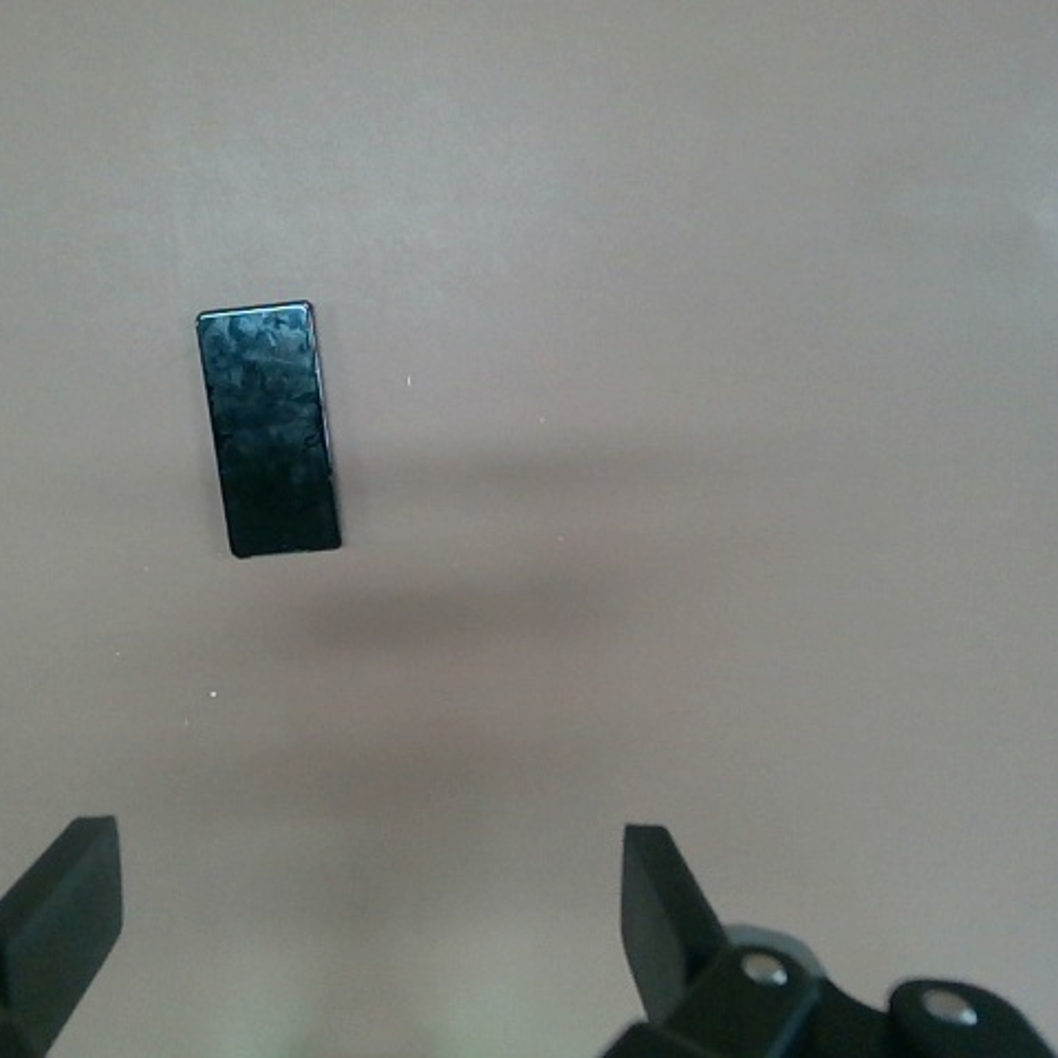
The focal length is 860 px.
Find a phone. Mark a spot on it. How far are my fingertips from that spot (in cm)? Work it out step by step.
Where the fingertips would meet: pixel (379, 843), depth ~ 16.4 cm
Phone: pixel (261, 362), depth ~ 53.0 cm
Forward = object depth - fingertip depth = 53.0 - 16.4 = 36.6 cm
Right of the fingertips ~ -9.7 cm
Down from the fingertips ~ -16.5 cm
Straight-line distance = sqrt(forward**2 + right**2 + down**2) = sqrt(36.6**2 + (-9.7)**2 + (-16.5)**2) = 41.3 cm
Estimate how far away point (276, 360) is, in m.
0.530
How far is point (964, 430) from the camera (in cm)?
56.8
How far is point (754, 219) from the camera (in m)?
0.531
